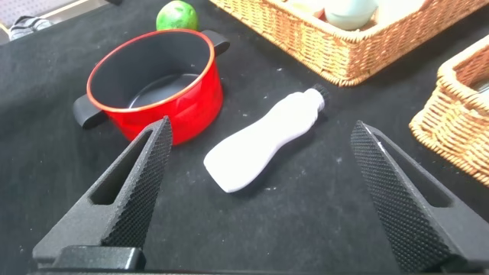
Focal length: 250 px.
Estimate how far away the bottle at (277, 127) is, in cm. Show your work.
Real size ≈ 14.1 cm
Opposite edges: (214, 179), (321, 93)
Size in the image = √((321 − 214)² + (179 − 93)²) = 137 px
Depth = focal length × real size ÷ size in the image = 250 × 14.1 ÷ 137 = 25.7 cm
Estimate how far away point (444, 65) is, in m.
0.206
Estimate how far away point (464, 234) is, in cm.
7.0
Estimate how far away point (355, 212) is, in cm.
21.0
